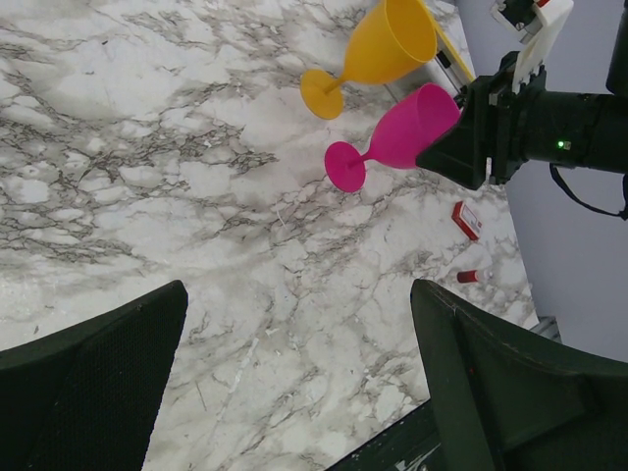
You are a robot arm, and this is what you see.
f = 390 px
The gripper backs away from the pink plastic cup seen at column 433, row 110 by moving to the left.
Decreasing the gripper's distance from the yellow cup seen at column 393, row 39 requires a lateral move to the right.
Vertical direction of the pink plastic cup seen at column 433, row 110 from the yellow cup seen at column 393, row 39 in the frame: down
